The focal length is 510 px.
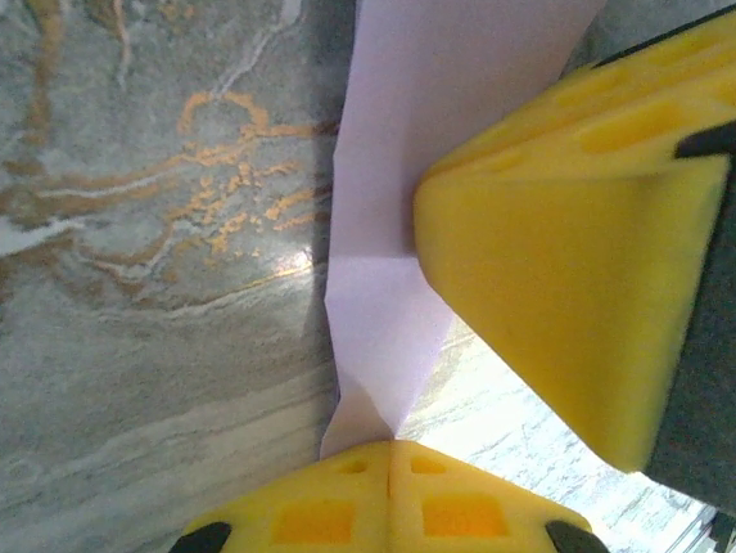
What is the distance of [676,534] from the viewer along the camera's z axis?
251 millimetres

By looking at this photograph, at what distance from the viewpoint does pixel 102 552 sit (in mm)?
67

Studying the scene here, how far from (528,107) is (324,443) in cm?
6.2

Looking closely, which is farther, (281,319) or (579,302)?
(281,319)

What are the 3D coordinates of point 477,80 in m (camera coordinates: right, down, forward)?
(0.016, -0.028, 0.072)

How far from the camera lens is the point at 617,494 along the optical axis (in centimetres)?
17.6

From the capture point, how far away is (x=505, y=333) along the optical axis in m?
0.062

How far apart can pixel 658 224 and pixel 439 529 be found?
5.1cm

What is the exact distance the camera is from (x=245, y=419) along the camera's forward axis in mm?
73

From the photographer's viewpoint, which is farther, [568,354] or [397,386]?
[397,386]

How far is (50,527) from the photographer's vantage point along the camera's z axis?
2.44 inches

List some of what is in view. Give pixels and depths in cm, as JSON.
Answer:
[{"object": "lavender paper", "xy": [436, 126], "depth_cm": 7.0}]

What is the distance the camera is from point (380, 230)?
72 mm

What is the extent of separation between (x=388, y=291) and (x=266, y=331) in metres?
0.019

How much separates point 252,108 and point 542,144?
3.4 cm

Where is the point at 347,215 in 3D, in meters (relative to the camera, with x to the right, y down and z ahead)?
(-0.003, -0.008, 0.068)

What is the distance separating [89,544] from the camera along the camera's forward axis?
0.066m
